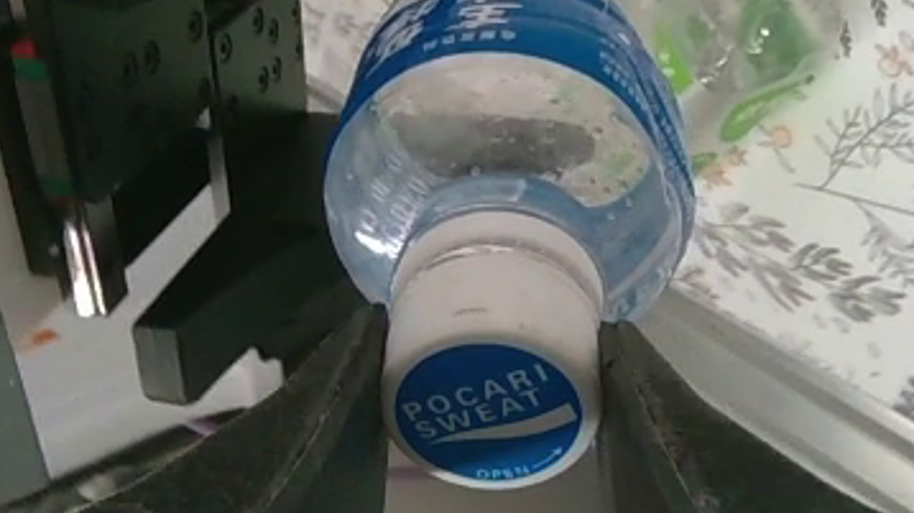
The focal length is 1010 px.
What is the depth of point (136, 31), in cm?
18.6
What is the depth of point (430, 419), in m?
0.130
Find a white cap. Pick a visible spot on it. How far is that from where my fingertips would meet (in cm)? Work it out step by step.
Where the fingertips would meet: at (496, 332), depth ≈ 14.9 cm
White cap: at (494, 297), depth ≈ 12.9 cm
Forward = object depth − fingertip depth = 12.9 − 14.9 = -2.0 cm
Right of the fingertips ≈ 0.0 cm
Down from the fingertips ≈ -0.7 cm
Total distance = √(forward² + right² + down²) = √((-2.0)² + 0.0² + (-0.7)²) = 2.1 cm
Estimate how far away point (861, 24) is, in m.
0.330
